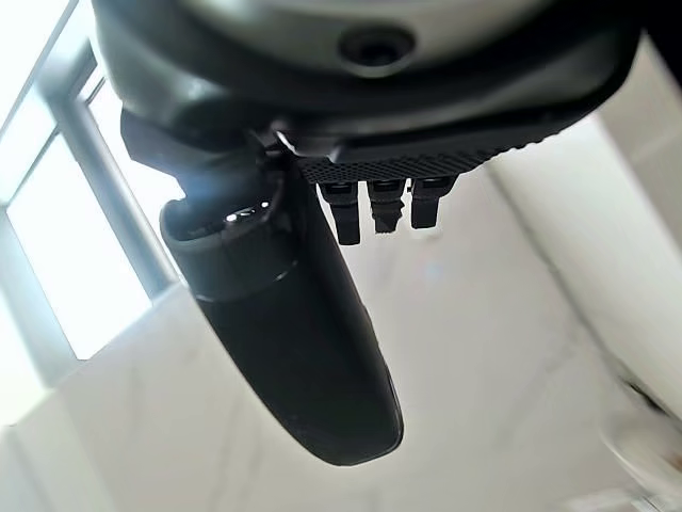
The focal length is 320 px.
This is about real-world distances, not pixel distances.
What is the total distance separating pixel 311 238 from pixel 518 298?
2.292 feet

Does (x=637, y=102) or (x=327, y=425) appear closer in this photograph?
(x=327, y=425)

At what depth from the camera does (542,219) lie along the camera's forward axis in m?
0.478

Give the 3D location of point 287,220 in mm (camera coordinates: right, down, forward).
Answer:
(-11, -9, 63)

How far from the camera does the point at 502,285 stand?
66.4 centimetres

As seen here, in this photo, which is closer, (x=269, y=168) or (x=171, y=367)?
(x=269, y=168)

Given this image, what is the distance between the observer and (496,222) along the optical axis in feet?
2.138

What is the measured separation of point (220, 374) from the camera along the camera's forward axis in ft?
2.985

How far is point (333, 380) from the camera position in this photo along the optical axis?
77 millimetres

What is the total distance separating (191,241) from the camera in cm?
6.1

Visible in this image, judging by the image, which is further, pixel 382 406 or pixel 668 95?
pixel 668 95

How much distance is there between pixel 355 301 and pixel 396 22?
5.3cm

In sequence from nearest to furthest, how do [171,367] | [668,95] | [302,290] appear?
[302,290] → [668,95] → [171,367]

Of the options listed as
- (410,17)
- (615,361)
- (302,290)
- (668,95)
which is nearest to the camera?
(410,17)

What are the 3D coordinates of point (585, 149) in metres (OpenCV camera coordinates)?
(0.155, -0.074, 0.204)

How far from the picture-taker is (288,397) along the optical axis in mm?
77

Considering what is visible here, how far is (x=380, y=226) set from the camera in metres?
0.165

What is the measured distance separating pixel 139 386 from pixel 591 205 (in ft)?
4.220

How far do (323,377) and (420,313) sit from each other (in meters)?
0.686

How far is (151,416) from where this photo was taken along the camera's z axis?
3.580ft

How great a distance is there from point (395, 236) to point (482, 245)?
0.181 m

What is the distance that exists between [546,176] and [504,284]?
379 mm

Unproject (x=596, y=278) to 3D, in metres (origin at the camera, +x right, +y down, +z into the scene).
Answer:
(0.317, 0.015, 0.401)
